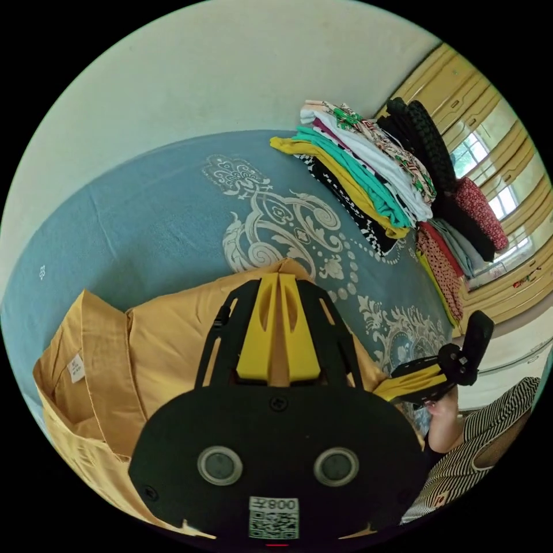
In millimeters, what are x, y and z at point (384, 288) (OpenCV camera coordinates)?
(240, 13, 324)

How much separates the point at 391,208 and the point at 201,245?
0.390 metres

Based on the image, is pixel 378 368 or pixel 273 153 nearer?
pixel 378 368

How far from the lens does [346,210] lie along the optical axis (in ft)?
1.228

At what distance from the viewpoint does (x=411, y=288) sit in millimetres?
378

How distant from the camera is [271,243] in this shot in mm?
255

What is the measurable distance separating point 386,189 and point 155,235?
0.459m

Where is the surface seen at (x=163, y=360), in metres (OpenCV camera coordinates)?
(-0.130, 0.087, 0.140)

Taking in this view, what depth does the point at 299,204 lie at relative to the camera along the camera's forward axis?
0.314 meters

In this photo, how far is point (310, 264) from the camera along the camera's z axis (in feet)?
0.883

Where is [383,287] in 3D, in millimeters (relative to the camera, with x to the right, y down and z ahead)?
(239, 11, 324)

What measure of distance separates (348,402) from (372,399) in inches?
0.41

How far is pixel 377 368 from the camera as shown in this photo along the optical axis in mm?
229

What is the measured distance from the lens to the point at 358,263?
0.318m

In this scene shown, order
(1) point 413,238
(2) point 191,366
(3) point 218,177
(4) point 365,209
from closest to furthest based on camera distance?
(2) point 191,366, (3) point 218,177, (4) point 365,209, (1) point 413,238

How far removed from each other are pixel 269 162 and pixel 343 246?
10.76 inches

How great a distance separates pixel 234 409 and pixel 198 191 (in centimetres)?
30.8

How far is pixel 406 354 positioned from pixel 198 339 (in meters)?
0.421

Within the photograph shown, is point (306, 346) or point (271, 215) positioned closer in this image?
point (306, 346)

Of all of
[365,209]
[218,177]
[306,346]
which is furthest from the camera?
[365,209]

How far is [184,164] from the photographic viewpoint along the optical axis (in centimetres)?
24.5

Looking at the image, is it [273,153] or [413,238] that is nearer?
[273,153]

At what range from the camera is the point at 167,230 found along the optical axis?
0.198 metres
